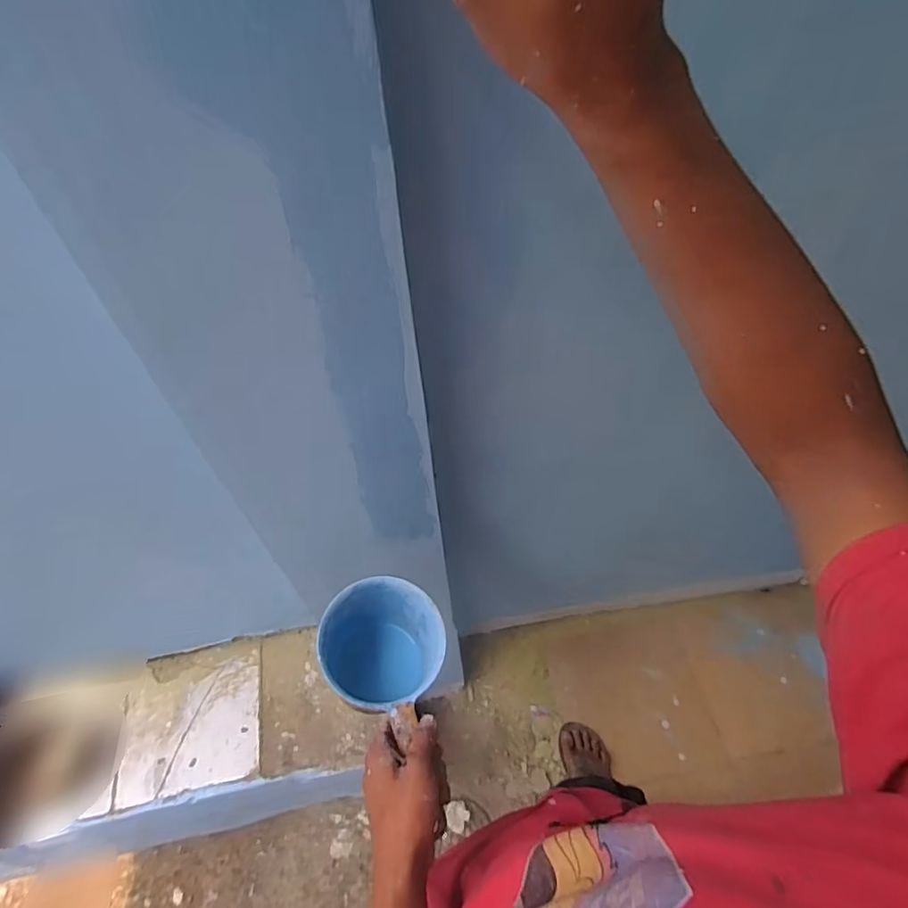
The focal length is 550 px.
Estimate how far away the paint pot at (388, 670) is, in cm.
65.5
